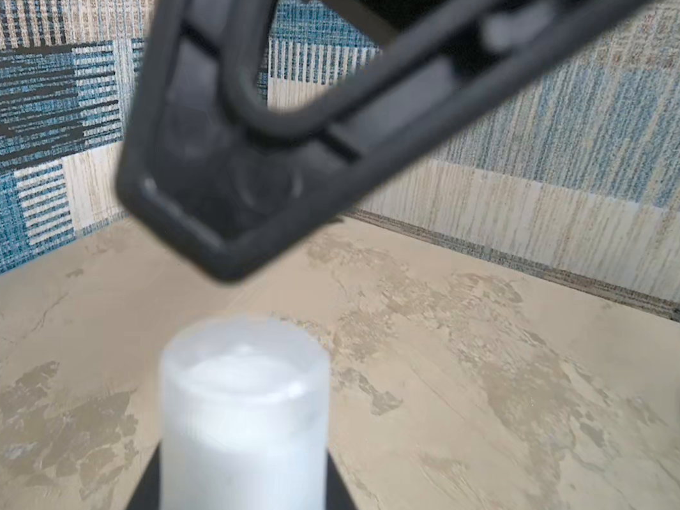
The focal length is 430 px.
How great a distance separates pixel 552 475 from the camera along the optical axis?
39.1 centimetres

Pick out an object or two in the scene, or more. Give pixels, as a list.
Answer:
- small white cylindrical tube (242, 422)

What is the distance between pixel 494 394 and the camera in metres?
0.450

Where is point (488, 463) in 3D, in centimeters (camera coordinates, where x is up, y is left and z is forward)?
(-14.9, -10.7, 38.7)

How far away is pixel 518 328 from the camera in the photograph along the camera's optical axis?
54.1cm

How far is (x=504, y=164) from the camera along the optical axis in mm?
662

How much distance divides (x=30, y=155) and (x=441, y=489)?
0.573 metres

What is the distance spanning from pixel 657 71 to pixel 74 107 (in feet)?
2.360

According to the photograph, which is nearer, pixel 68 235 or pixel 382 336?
pixel 382 336

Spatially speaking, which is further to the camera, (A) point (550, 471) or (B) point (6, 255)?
(B) point (6, 255)

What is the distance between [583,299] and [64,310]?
0.618 m

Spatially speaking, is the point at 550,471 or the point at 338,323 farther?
the point at 338,323

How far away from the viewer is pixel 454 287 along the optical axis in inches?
23.33

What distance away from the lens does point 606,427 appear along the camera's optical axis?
1.450 ft

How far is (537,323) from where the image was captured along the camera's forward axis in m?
0.553

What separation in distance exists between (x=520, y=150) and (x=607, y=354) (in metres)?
0.259

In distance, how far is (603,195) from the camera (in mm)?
630

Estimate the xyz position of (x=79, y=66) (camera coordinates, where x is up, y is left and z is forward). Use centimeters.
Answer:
(24.7, 36.4, 52.0)
